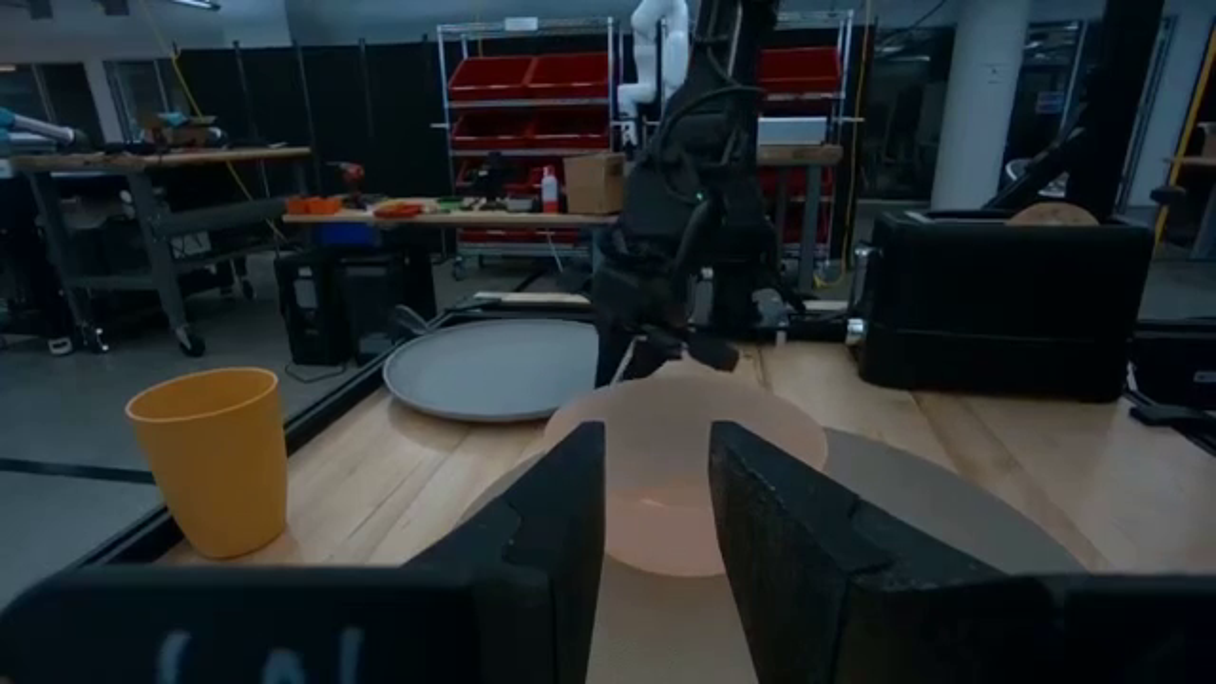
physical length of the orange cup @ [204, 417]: 0.12 m.
